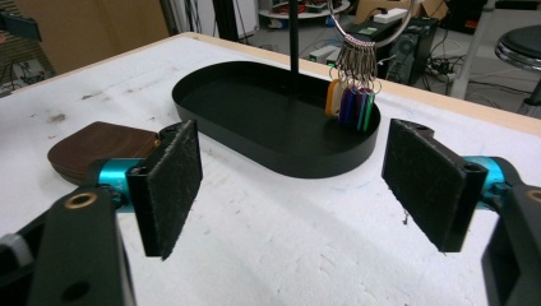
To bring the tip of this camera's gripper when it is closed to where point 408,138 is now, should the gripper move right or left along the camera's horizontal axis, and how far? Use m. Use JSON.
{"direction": "right", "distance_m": 0.039}

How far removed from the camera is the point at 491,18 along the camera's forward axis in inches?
52.76

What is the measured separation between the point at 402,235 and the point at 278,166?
0.13 m

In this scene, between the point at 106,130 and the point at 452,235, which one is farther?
the point at 106,130

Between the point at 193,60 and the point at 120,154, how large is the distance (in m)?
0.33

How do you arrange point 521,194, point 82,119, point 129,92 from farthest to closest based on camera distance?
point 129,92
point 82,119
point 521,194

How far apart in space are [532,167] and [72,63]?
205.5 centimetres

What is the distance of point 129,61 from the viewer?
584 mm

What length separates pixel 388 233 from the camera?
223 mm

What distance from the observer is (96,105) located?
1.453 ft

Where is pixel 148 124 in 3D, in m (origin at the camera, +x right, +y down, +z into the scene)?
(-0.169, -0.039, 0.385)

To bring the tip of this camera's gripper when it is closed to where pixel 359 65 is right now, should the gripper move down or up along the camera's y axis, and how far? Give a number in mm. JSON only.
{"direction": "up", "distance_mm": 97}

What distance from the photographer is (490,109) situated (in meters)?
0.37

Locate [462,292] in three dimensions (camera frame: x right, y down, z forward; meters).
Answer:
(0.129, 0.094, 0.185)

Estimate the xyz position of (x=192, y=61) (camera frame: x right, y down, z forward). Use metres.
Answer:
(-0.156, -0.181, 0.552)

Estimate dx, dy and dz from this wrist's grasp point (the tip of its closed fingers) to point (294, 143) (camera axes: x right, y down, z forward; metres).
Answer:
(0.019, -0.017, 0.208)

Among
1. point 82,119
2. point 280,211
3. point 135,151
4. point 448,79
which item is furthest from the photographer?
point 448,79

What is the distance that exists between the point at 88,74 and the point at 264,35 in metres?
2.38

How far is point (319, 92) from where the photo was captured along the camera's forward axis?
0.39m

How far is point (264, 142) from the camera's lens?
32.7 centimetres

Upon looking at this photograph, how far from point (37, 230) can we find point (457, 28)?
302.3cm

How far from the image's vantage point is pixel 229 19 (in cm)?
143.1

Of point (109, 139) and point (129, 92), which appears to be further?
point (129, 92)

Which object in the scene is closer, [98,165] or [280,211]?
[98,165]

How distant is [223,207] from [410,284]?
6.35 inches

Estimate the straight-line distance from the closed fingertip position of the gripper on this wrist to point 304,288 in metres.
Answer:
0.12

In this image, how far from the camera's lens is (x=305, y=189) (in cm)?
26.8
